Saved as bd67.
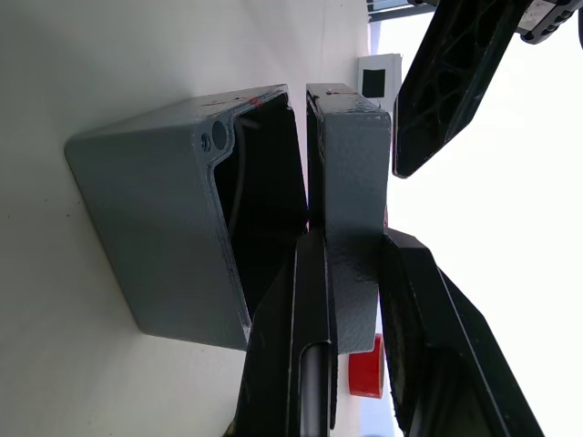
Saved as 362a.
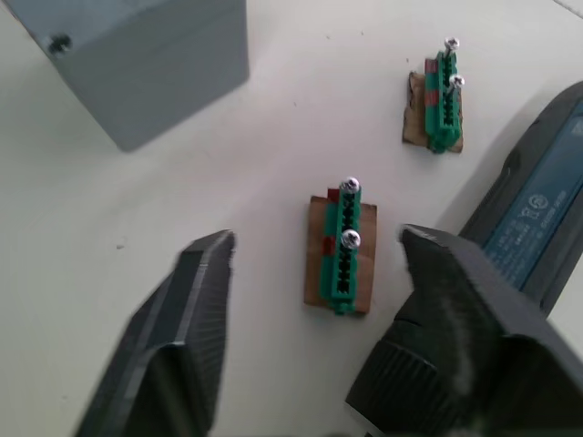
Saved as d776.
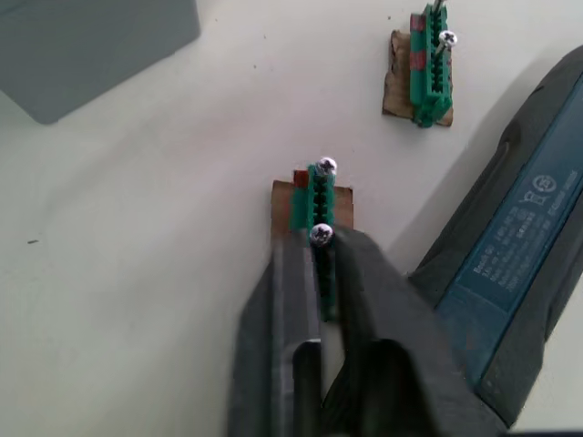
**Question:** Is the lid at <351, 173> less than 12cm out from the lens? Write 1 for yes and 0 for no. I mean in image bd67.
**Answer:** 1

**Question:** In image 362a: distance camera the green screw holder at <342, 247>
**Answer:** 12.8cm or so.

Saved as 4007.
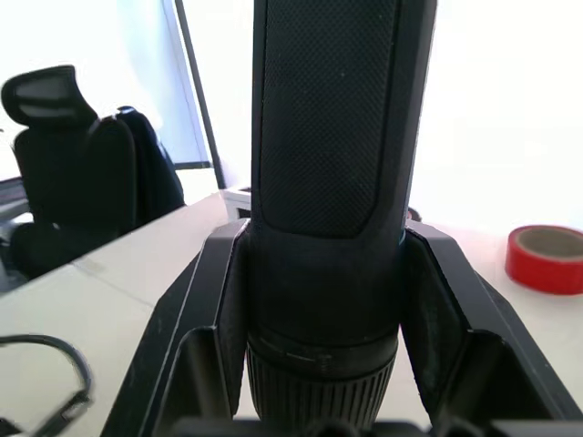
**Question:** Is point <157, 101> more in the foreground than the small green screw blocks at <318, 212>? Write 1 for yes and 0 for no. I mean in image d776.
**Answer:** 0

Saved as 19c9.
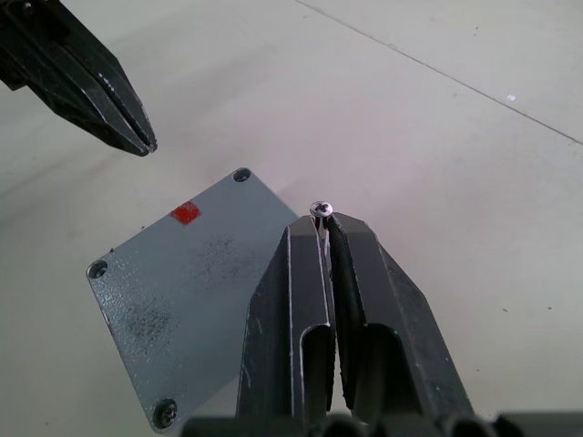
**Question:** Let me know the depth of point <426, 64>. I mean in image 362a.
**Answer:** 16.5cm, roughly.

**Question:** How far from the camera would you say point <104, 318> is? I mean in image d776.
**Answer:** 11.0cm from the camera.

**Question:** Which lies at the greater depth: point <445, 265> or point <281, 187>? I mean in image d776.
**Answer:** It would be point <281, 187>.

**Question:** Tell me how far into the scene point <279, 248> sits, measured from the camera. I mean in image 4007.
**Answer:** The depth is 7.4cm.

